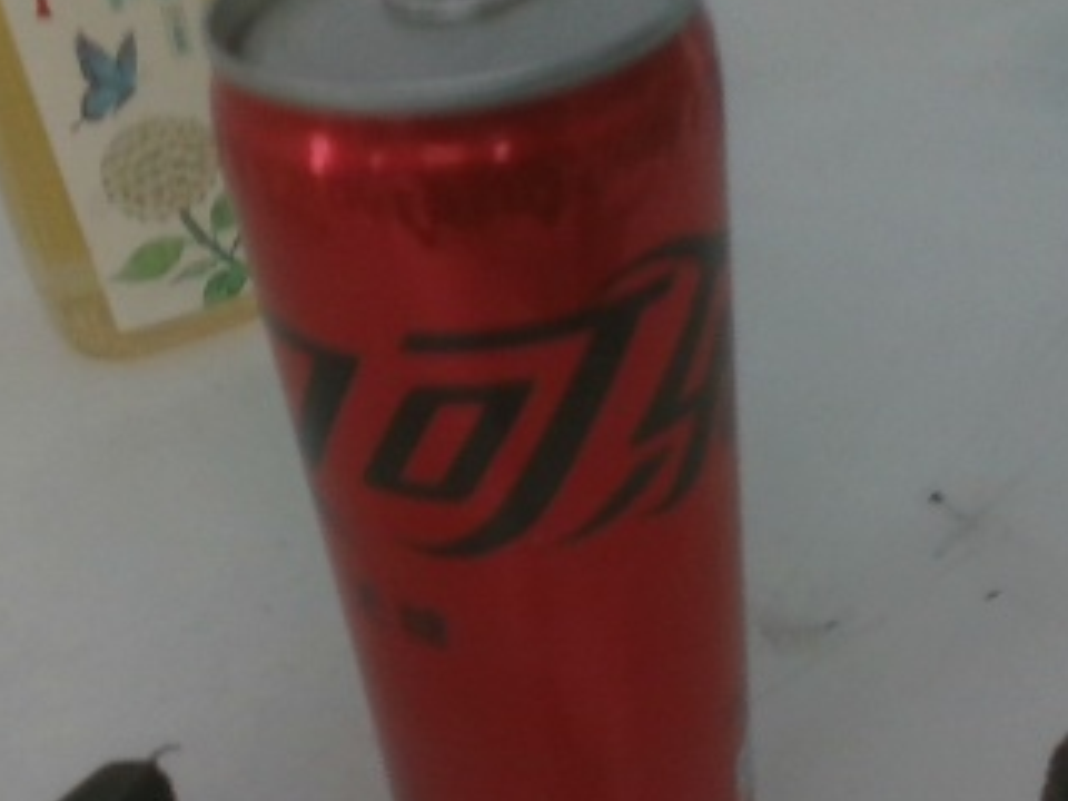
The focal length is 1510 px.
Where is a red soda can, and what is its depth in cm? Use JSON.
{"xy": [468, 91], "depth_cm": 14.6}
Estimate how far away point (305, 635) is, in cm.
29.7
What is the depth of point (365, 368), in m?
0.165
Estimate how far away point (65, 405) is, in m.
0.369
